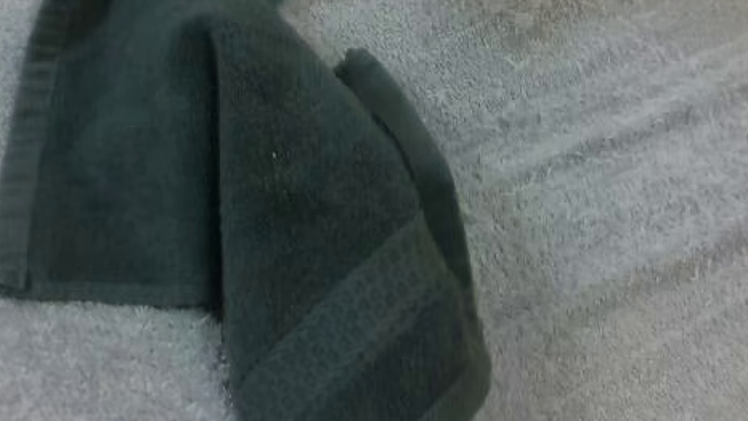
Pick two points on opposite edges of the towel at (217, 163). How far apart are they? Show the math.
True size ~ 23.2 cm
Edge pixels: (37, 21), (488, 378)
Size in the image = sqrt((488 - 37)**2 + (378 - 21)**2) = 575 px
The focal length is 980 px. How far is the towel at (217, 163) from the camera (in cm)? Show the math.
Distance from the camera = focal length * true size / size in the image = 980 * 23.2 / 575 = 39.5 cm
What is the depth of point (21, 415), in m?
0.35
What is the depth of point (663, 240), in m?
0.46
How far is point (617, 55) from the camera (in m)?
0.51
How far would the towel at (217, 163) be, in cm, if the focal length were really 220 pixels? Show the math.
Distance from the camera = focal length * true size / size in the image = 220 * 23.2 / 575 = 8.9 cm
